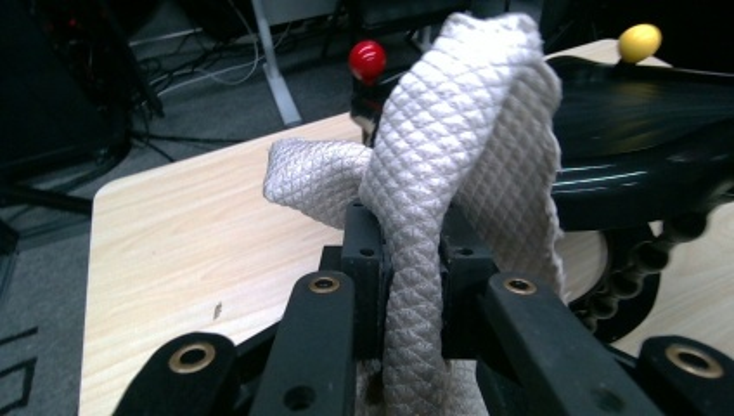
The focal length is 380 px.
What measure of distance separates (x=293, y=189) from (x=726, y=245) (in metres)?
0.437

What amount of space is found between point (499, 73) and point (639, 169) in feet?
0.272

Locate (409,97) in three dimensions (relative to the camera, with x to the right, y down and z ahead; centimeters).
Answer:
(1.0, -2.5, 8.5)

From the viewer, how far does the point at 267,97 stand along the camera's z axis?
166.5 cm

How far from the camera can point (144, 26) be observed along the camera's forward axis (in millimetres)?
1795

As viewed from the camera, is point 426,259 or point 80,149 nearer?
point 426,259

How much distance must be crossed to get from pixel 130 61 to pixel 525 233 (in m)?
1.479

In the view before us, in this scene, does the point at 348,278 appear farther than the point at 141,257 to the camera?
No

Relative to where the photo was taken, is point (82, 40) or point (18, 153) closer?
point (18, 153)

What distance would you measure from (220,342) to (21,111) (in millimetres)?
1571

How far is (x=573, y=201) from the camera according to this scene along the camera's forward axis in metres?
0.113

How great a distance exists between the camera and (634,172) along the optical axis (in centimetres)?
12.9

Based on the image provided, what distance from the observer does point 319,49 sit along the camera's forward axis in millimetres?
1925

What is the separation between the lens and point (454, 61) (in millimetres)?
83

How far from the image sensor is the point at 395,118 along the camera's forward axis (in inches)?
3.39

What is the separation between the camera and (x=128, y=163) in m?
1.416

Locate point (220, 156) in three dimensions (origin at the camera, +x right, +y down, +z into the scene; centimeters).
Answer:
(-18.1, -6.4, 46.4)
